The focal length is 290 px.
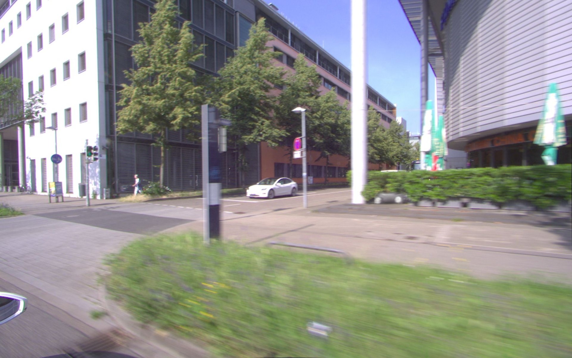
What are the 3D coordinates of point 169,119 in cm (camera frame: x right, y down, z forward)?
(-777, -418, 1946)

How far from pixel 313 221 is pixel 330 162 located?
41195 millimetres

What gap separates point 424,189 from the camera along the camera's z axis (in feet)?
33.3

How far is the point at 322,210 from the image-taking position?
11835mm

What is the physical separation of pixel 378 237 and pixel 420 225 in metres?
2.16

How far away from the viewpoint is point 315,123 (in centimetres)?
3131

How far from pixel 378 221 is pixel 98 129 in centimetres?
1986

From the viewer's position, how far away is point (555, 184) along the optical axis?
8319 millimetres

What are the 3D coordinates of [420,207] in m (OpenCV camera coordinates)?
(4.84, 0.80, 10.55)

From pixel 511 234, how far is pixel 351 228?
364 cm

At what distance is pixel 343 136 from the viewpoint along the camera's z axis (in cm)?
4019

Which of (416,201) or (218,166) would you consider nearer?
(218,166)

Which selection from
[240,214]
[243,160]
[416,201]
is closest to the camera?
[416,201]

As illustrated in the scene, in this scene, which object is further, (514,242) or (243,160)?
(243,160)

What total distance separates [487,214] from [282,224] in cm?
647

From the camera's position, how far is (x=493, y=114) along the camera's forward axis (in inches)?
611

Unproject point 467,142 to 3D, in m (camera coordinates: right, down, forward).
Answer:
(13.31, -2.94, 21.46)

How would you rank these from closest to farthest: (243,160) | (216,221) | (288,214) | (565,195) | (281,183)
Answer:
(216,221)
(565,195)
(288,214)
(281,183)
(243,160)

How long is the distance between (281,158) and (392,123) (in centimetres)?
4195

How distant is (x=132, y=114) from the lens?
16.8 meters

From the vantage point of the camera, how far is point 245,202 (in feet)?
58.3

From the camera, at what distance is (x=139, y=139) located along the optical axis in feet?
73.0
